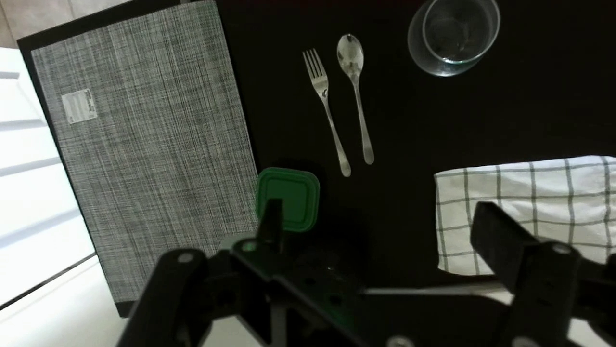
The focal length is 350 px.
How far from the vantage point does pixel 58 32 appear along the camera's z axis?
1.770 feet

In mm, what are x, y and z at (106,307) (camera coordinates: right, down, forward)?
(-415, 269, 719)

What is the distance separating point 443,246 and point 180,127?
1.357 feet

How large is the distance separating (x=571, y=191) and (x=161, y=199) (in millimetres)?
577

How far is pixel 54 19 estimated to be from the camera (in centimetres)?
136.6

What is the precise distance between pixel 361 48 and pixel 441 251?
0.29m

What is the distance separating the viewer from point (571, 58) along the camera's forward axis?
41.8 cm

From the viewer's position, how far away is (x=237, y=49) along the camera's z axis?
493 mm

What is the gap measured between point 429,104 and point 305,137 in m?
0.17

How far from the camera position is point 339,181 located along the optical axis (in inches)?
20.26

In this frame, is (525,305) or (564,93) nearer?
(525,305)

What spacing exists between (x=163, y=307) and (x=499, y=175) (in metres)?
0.47

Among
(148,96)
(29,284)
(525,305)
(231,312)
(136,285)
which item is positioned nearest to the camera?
(525,305)

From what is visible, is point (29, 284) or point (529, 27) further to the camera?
point (29, 284)

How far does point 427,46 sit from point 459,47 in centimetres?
5.2

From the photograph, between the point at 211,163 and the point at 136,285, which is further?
the point at 136,285

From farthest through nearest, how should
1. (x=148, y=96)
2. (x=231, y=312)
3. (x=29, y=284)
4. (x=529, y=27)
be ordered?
(x=29, y=284)
(x=148, y=96)
(x=529, y=27)
(x=231, y=312)

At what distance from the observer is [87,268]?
1.01 m

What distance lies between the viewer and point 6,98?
1.13 metres

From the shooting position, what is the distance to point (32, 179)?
109.7 cm

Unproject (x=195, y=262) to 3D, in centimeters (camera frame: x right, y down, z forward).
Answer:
(-3.4, 2.6, 10.4)

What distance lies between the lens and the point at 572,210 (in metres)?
0.43

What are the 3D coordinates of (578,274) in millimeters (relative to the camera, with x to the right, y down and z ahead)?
(76, 28, 100)
